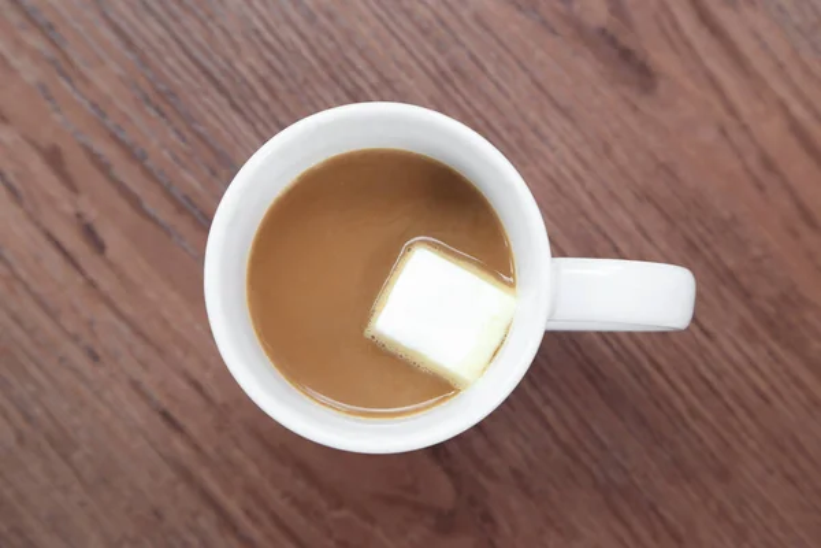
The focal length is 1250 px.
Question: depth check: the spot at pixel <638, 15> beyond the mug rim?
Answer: Yes

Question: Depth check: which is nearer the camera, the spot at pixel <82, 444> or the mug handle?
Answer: The mug handle

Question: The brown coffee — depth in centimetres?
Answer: 33 cm

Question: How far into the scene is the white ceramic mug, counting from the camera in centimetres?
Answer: 30 cm

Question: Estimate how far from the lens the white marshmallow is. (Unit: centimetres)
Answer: 32 cm

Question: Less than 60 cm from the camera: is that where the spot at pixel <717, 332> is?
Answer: Yes

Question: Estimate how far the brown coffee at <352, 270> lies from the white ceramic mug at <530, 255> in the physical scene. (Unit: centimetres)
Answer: 5 cm

